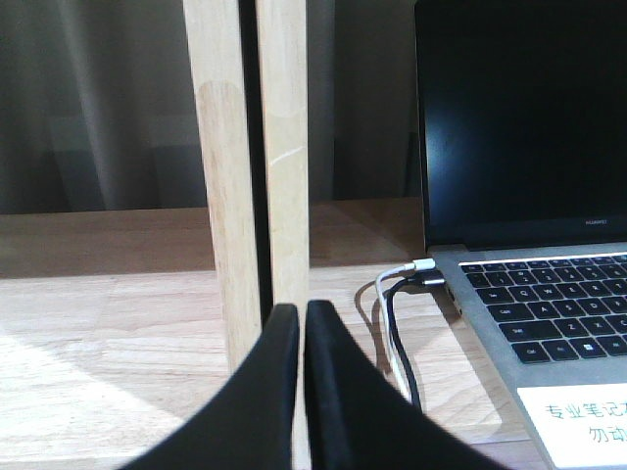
the point at 511,70–the point at 451,304 distance (inches):
8.1
spatial distance the point at 287,18 to the point at 117,130 (inches):
19.0
viewer distance to the point at 555,90 (inches):
16.5
the point at 511,70 distance to camera (inches):
16.3
the point at 451,304 depth from viewpoint (inches):
14.9
closer: the point at 117,130 or the point at 287,18:
point at 287,18
dist the point at 337,387 to the point at 555,90 (inches):
16.7
